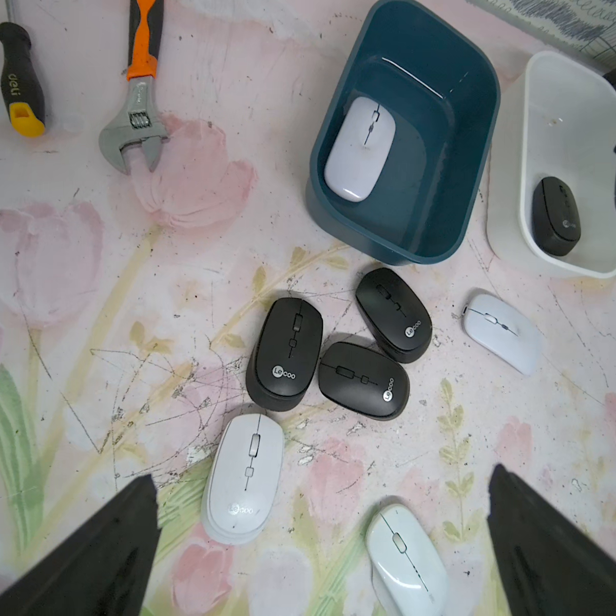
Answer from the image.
(1) So how long's the glossy white mouse at [494, 324]?
Solution: 10.4 cm.
(2) I'd like the distance from the camera to the glossy white mouse at [494, 324].
Solution: 38.6 cm.
(3) Depth to the teal storage box at [416, 67], please.
Solution: 40.5 cm.
(4) How far does the glossy white mouse at [494, 324] sit from the teal storage box at [416, 67]?
Solution: 29.3 cm.
